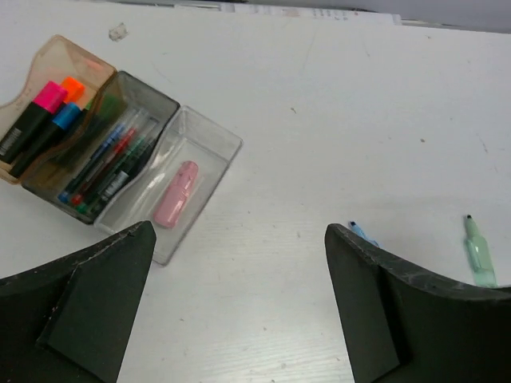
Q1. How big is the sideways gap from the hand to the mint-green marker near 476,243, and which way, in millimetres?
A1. right by 318

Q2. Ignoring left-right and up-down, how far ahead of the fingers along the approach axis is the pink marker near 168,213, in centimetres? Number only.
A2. 13.4

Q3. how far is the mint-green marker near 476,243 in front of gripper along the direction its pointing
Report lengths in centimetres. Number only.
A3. 14.0

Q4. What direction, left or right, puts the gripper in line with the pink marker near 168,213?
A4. left

